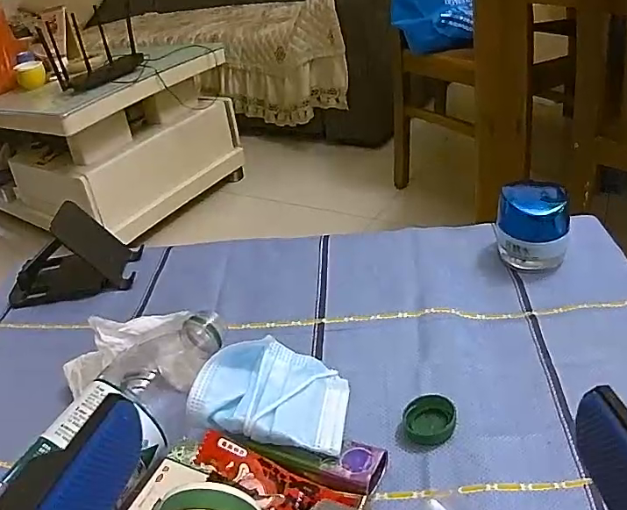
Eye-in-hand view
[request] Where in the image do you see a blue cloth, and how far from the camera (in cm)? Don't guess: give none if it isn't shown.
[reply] x=483, y=342, 37.5 cm
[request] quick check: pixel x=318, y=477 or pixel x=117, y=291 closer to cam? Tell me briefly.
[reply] It's pixel x=318, y=477.
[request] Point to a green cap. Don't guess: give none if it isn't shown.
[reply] x=429, y=419
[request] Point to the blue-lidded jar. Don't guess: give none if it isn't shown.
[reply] x=530, y=224
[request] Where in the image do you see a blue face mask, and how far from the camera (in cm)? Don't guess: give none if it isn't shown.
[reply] x=272, y=392, 31.4 cm
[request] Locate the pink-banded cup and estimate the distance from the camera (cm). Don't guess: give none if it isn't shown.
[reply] none
